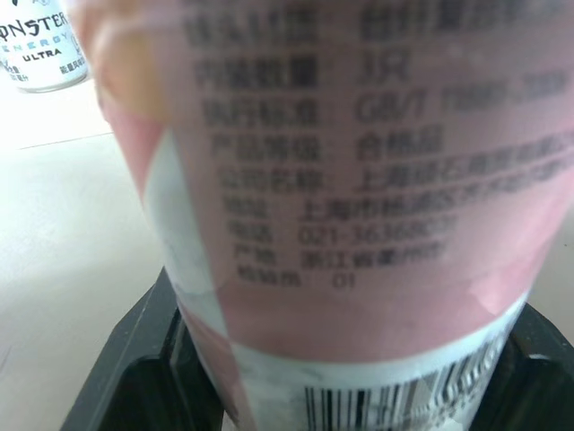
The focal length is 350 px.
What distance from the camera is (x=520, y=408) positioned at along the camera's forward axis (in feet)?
0.199

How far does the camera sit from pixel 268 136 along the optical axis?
4.0 cm

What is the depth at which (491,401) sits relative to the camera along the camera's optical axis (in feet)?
0.204

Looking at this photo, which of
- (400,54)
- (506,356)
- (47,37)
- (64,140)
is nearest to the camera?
(400,54)

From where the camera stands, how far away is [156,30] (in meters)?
0.038

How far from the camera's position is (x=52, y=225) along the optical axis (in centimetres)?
14.0

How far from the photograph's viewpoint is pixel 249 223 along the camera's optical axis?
0.150ft

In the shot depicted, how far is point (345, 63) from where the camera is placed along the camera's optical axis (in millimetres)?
37

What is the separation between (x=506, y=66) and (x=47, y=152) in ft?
0.731

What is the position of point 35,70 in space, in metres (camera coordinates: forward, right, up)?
(0.259, -0.189, 0.108)

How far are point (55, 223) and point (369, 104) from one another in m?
0.147

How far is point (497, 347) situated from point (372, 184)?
3.9 cm

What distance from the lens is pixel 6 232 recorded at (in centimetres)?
13.8

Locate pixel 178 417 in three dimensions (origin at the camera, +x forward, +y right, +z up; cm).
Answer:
(6.0, -1.9, -3.5)

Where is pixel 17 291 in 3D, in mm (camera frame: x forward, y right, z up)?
(114, -90, -25)

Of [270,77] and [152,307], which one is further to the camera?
[152,307]

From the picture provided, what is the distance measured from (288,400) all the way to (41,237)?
0.126 metres

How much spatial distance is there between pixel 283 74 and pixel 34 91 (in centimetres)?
31.2

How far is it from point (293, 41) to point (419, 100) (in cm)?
1.5

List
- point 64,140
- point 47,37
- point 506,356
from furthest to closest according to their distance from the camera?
point 47,37
point 64,140
point 506,356

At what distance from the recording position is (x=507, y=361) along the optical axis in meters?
0.060

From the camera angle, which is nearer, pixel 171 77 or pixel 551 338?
pixel 171 77
